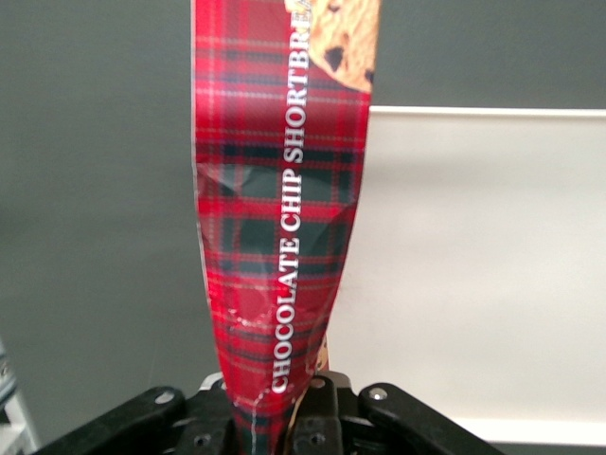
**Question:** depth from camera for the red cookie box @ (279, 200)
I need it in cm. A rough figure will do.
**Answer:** 7 centimetres

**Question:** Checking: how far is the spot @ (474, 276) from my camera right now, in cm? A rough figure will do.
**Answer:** 28 centimetres

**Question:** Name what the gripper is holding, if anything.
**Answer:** A red plaid shortbread package

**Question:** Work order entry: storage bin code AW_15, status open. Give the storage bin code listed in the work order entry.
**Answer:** AW_15

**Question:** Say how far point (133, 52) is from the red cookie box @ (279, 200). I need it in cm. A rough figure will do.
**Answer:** 23 centimetres

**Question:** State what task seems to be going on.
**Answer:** Picking up a packaged snack

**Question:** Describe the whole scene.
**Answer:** A black gripper at the bottom of the view holds a red plaid package labelled as chocolate chip shortbread, with a cookie pictured near its top. Behind it are a plain dark grey surface and a large whitish panel or container on the right.

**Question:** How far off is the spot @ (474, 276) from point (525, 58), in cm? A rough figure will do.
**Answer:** 15 centimetres

